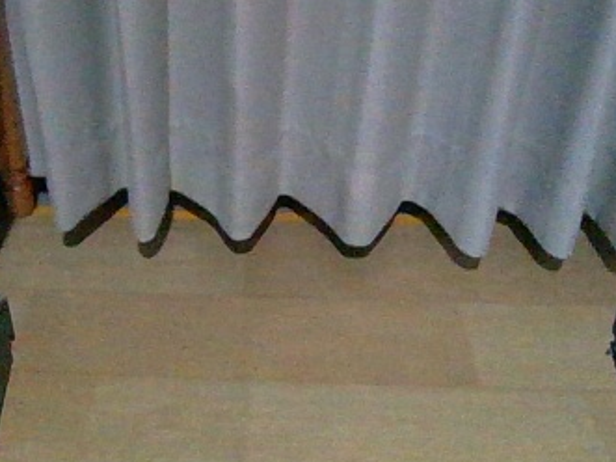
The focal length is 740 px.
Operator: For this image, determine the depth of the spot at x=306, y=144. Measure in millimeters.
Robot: 908 mm
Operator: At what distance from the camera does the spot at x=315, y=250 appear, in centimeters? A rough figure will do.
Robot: 98 cm
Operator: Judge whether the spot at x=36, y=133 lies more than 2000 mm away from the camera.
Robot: nope
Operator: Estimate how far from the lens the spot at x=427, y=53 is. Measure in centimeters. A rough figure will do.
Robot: 83 cm
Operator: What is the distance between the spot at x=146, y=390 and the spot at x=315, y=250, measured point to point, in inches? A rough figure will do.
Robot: 12 in
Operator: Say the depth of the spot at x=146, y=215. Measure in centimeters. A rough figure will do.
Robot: 91 cm
